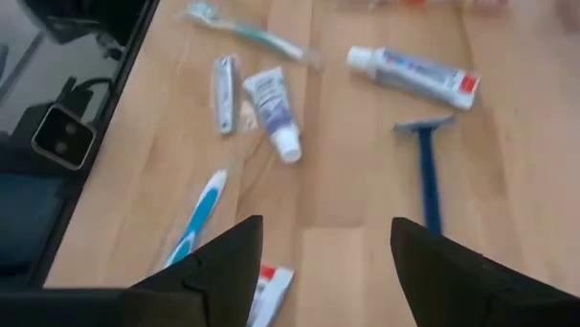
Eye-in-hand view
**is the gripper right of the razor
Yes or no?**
No

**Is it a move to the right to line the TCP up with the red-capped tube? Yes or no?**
Yes

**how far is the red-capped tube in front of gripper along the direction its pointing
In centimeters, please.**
15.3

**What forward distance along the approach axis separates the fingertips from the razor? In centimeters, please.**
10.2

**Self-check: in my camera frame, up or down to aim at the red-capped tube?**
up

